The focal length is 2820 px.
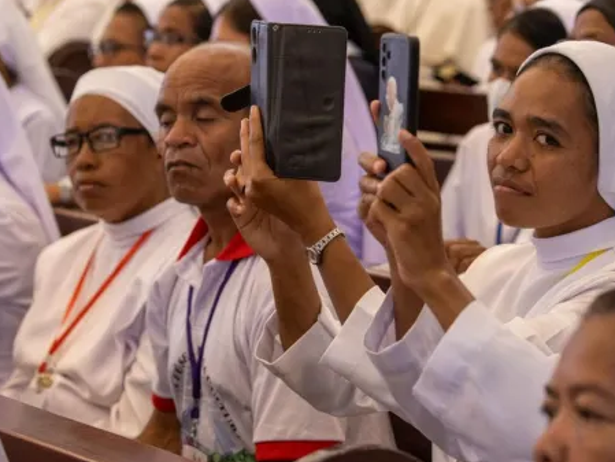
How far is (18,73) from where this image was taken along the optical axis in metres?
14.2

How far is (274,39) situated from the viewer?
16.9 ft

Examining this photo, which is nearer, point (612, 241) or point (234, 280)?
point (612, 241)

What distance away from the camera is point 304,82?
204 inches

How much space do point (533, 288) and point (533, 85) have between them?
1.45ft

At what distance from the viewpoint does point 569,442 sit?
145 inches

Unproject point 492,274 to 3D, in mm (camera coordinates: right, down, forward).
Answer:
(418, 99, 6366)

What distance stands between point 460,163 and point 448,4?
380 inches

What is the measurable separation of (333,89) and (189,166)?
6.74 ft

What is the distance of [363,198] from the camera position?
5.10 metres

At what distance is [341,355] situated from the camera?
5458 mm

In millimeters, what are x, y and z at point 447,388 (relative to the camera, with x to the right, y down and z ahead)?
(237, 267, 4776)

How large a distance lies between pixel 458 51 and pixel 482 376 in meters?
16.5

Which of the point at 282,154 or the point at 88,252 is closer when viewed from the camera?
the point at 282,154

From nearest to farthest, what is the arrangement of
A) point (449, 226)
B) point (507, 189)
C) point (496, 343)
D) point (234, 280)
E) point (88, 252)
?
1. point (496, 343)
2. point (507, 189)
3. point (234, 280)
4. point (88, 252)
5. point (449, 226)

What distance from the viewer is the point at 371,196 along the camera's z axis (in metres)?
5.04

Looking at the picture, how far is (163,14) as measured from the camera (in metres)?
13.5

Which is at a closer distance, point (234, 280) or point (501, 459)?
point (501, 459)

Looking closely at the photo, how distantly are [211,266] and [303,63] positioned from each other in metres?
1.96

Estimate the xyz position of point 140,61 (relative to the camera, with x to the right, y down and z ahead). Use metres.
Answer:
(-0.84, -0.85, 14.18)

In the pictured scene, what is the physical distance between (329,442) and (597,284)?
1088 mm

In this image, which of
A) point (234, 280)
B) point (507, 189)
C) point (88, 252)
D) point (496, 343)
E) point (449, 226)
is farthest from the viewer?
point (449, 226)

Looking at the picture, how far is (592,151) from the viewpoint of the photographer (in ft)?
19.1
